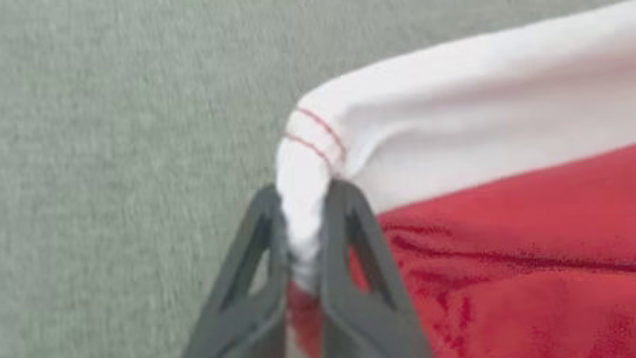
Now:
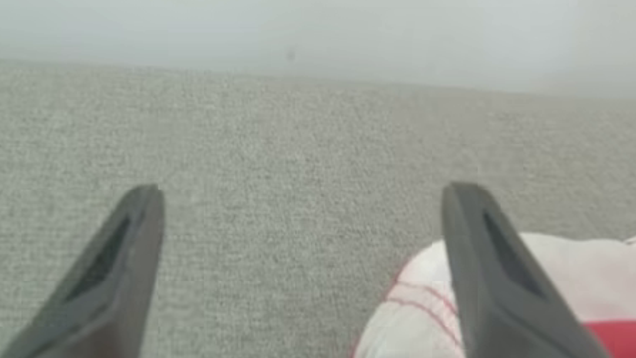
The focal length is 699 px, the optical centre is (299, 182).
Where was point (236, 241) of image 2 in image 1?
[102, 59]
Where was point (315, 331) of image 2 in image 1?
[190, 144]
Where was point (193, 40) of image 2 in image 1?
out of view
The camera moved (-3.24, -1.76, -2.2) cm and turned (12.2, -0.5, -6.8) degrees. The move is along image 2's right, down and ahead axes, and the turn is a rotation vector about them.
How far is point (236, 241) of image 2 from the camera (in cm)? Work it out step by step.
Same point in image 1: (102, 59)
Lens distortion: small
Corrected for the turn = (102, 59) rotated by (-12.2, 0.5, 6.8) degrees = (119, 187)
Disparity in x = 119 − 236 = -117 px
Pixels from centre = 119 − 299 = -180 px
Depth = (focal length × move right − pixels from centre × move ahead) ÷ disparity = (699 × (-3.24) − (-180) × (-2.2)) ÷ (-117) = (-2264.76 − 396) ÷ (-117) = -2660.76 ÷ (-117) = 22.7 cm
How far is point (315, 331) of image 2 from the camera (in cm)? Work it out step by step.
Same point in image 1: (190, 144)
Lens distortion: small
Corrected for the turn = (190, 144) rotated by (-12.2, 0.5, 6.8) degrees = (192, 281)
Disparity in x = 192 − 315 = -123 px
Pixels from centre = 192 − 299 = -107 px
Depth = (focal length × move right − pixels from centre × move ahead) ÷ disparity = (699 × (-3.24) − (-107) × (-2.2)) ÷ (-123) = (-2264.76 − 235.4) ÷ (-123) = -2500.16 ÷ (-123) = 20.3 cm
